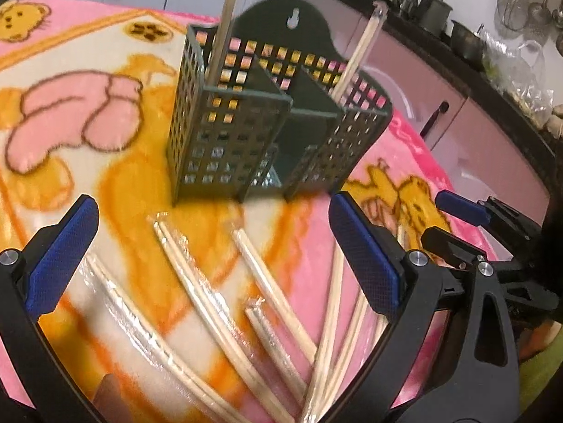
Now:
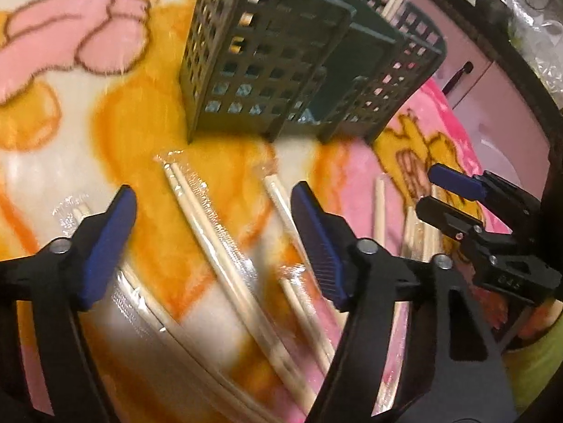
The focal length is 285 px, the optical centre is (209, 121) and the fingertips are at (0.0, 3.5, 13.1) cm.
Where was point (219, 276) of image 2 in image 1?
[196, 306]
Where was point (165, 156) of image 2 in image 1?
[154, 217]
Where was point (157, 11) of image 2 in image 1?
[148, 92]
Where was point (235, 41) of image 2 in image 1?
[201, 133]
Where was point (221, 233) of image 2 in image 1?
[197, 274]
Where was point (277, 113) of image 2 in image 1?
[242, 181]
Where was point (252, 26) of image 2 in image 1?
[211, 121]
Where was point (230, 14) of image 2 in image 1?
[194, 114]
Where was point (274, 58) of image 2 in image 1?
[232, 142]
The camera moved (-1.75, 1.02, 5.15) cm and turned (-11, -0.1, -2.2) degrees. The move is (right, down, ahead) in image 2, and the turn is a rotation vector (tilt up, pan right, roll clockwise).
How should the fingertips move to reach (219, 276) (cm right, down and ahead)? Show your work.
In image 1: (196, 306)
Lens distortion: too large to triangulate
Depth ≈ 12.6 cm
Right of the camera ≈ 0.5 cm
Down from the camera ≈ 7.7 cm
From the fingertips = (right, down, depth) − fingertips = (0.5, 7.7, 12.6) − (0.0, 3.5, 13.1) = (0.5, 4.2, -0.5) cm
Is that point where the fingertips would close? no
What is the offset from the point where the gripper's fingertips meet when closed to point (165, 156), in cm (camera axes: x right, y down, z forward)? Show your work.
In image 1: (154, 217)
Lens distortion: too large to triangulate
Depth ≈ 16.4 cm
Right of the camera = (x − centre x) × depth / focal length = (165 − 209) × 16.4 / 285 = -2.5 cm
Down from the camera = (y − centre y) × depth / focal length = (156 − 121) × 16.4 / 285 = 2.0 cm
From the fingertips = (right, down, depth) − fingertips = (-2.5, 2.0, 16.4) − (0.0, 3.5, 13.1) = (-2.5, -1.5, 3.3) cm
Is that point where the fingertips would close? no
